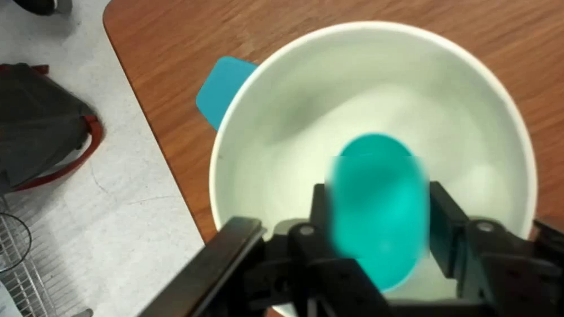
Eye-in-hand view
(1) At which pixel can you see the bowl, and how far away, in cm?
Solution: [290, 132], 22 cm
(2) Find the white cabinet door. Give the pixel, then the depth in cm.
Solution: I can't answer that: there isn't a white cabinet door in the photo.
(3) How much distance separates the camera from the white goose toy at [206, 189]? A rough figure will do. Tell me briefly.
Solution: I can't find the white goose toy in this picture.
